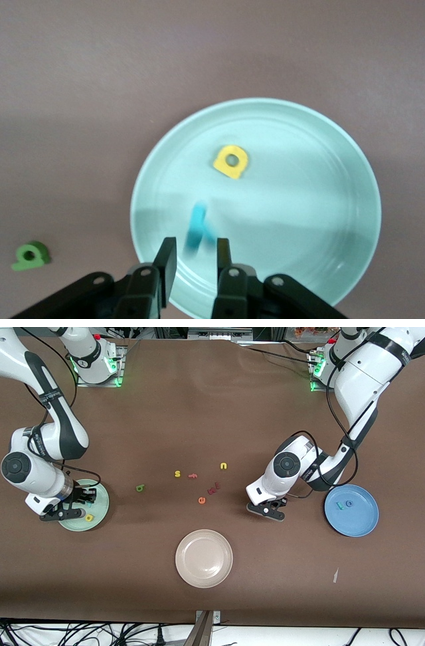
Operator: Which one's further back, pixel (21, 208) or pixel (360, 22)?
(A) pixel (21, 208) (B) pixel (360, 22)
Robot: A
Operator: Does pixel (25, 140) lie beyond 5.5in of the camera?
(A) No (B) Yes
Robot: B
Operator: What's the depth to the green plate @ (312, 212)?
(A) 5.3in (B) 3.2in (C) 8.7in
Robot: C
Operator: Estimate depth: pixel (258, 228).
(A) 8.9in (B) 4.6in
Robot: A
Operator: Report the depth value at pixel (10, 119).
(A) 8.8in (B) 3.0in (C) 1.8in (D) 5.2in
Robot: A
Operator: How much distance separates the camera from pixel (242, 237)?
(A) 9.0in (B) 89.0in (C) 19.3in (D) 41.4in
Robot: A
